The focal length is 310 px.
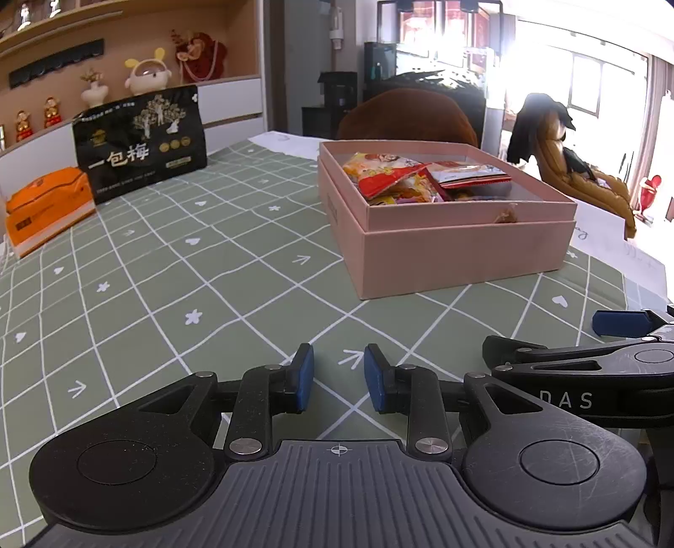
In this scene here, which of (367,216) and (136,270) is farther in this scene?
(136,270)

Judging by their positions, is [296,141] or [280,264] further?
[296,141]

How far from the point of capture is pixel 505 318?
19.6 cm

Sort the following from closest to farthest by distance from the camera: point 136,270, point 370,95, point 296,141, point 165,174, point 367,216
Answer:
point 367,216 < point 136,270 < point 165,174 < point 296,141 < point 370,95

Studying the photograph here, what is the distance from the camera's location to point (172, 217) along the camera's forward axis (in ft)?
1.09

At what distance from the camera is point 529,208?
200 mm

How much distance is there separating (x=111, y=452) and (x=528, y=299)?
256 millimetres

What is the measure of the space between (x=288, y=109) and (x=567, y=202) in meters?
3.21

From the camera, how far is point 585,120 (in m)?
3.00

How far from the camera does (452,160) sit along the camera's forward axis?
14.39 inches

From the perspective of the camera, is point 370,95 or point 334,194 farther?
point 370,95

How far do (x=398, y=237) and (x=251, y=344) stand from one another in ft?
0.36

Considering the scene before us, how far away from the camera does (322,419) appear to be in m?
0.14

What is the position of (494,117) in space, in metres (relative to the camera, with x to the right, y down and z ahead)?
(1.059, -1.085, 1.733)

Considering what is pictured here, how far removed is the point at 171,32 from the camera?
1013 mm

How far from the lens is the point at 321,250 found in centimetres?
26.7

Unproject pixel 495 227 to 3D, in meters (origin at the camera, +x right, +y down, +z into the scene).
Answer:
(0.111, -0.036, 0.200)

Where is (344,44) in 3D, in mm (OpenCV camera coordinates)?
(58, -1821, 1963)

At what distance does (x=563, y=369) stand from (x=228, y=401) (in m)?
0.12

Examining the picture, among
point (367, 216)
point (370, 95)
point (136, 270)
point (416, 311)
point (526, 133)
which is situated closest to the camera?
point (367, 216)

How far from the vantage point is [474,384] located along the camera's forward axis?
8.6 cm

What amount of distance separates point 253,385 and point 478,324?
158 mm

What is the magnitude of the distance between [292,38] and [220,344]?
3.27 metres
